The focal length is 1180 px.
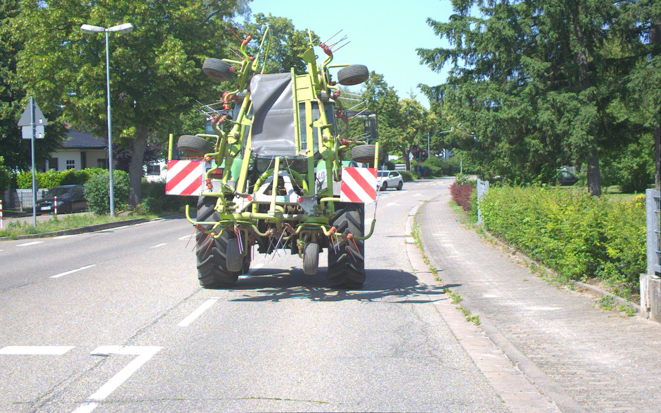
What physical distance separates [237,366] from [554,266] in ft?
31.3

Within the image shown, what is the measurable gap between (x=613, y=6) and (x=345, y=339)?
2658 centimetres

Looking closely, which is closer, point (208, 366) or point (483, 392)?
point (483, 392)

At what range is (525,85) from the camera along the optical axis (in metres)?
39.5

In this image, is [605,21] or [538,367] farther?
[605,21]

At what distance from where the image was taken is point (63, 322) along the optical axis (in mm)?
12675

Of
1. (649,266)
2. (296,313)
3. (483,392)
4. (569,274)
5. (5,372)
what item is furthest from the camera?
(569,274)

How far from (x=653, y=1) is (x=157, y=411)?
102 feet

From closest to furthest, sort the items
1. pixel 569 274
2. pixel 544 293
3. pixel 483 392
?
pixel 483 392
pixel 544 293
pixel 569 274

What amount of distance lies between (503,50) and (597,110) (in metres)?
3.41

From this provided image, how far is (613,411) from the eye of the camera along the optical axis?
308 inches

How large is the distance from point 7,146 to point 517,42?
102 feet

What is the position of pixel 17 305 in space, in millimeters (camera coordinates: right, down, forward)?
(-3820, 1256, 14504)

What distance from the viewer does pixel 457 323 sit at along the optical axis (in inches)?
507

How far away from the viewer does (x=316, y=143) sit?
1442 centimetres

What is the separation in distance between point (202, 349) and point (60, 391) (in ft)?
7.65

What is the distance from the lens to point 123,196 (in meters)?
40.1

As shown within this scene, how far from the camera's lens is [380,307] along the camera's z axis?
14342 millimetres

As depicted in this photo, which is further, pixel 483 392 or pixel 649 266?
pixel 649 266

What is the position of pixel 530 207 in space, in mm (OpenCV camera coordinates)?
(3609, 89, 21119)

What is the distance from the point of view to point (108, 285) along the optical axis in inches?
672

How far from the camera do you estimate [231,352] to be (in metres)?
10.6

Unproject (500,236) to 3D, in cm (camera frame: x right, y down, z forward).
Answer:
(410, 81, 2821)
